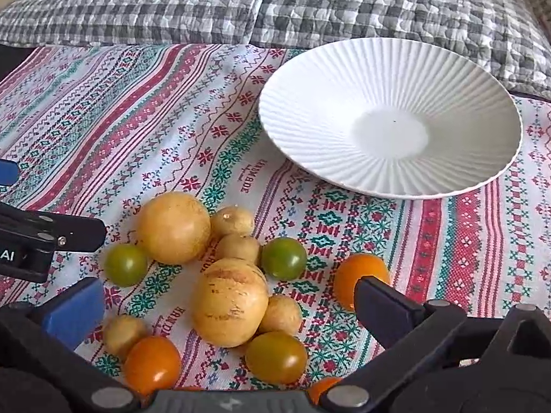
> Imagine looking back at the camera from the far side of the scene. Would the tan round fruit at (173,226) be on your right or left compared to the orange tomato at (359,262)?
Right
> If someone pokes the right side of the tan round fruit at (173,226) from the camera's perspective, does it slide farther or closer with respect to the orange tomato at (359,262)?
Farther
